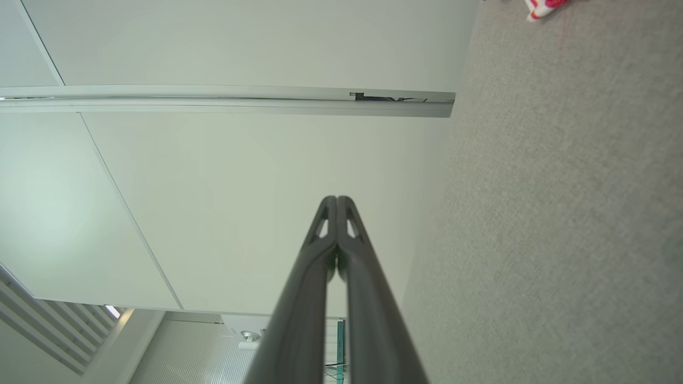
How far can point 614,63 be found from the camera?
0.13 m

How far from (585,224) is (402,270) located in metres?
0.95

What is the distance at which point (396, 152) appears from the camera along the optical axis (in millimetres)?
741

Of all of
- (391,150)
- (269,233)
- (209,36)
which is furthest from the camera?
(269,233)

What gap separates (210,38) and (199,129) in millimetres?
240

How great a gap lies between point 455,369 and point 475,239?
0.557 ft

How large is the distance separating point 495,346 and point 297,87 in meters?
0.63

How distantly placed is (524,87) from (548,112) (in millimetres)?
39

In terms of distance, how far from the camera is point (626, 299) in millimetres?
127

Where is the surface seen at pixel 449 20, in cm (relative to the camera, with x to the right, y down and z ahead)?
(23.7, -36.8, 55.6)

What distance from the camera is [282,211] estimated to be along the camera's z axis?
88.1cm

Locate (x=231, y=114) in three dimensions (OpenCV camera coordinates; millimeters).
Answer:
(-291, -200, 691)

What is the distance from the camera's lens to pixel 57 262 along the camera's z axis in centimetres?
104.5

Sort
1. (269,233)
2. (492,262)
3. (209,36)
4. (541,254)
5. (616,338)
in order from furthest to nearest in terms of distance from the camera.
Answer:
(269,233) → (209,36) → (492,262) → (541,254) → (616,338)

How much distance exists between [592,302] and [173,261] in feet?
4.04

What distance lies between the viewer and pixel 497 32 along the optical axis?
0.833 ft

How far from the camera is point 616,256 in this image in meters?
0.13

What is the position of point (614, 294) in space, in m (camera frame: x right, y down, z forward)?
(0.148, 0.057, 0.133)

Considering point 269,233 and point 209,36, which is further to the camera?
point 269,233

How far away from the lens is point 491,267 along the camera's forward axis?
0.24m

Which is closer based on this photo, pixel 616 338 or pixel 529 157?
pixel 616 338

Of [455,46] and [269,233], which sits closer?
[455,46]

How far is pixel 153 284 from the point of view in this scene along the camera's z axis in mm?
1116
